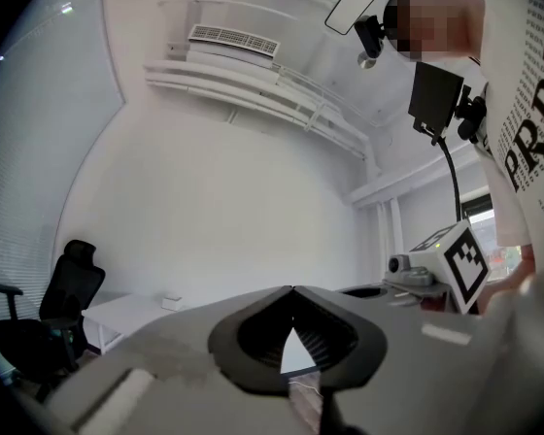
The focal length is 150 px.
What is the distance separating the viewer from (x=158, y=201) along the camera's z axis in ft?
3.61

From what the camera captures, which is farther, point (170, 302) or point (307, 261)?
point (307, 261)

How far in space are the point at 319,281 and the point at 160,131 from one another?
223.8 cm

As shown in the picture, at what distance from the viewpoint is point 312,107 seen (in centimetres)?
124.6

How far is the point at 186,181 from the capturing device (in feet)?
3.96

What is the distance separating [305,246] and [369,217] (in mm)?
1048

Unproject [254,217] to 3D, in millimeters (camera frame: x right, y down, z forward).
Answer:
(-159, 5, 1297)

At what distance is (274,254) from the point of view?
1.26 m

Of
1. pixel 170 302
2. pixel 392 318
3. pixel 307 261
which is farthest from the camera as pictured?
pixel 307 261

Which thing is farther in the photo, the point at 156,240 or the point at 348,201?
the point at 348,201

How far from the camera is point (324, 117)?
1.47 metres

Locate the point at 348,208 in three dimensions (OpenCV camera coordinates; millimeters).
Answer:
(929, -106, 1643)

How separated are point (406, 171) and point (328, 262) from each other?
1165 mm

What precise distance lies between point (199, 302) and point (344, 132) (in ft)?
7.73

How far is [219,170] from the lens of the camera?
4.317ft

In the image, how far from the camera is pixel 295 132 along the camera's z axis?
1729 millimetres

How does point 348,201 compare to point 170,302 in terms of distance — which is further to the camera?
point 348,201

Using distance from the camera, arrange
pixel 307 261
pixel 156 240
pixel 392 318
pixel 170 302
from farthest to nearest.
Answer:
pixel 307 261
pixel 156 240
pixel 170 302
pixel 392 318

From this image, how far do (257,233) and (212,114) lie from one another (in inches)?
59.10

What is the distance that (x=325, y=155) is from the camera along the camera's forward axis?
1770 mm

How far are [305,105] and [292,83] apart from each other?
1.020 ft

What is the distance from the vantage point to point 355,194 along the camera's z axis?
4.951 ft

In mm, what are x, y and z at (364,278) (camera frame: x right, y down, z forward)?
(1065, 731, 1460)
